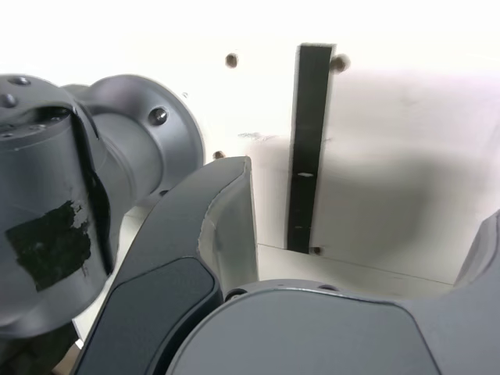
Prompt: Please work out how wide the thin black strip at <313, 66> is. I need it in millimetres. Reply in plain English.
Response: To fit around the thin black strip at <313, 66>, the fingers should spread 18 mm.

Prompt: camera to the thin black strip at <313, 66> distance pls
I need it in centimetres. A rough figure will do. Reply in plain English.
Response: The depth of the thin black strip at <313, 66> is 18 cm.

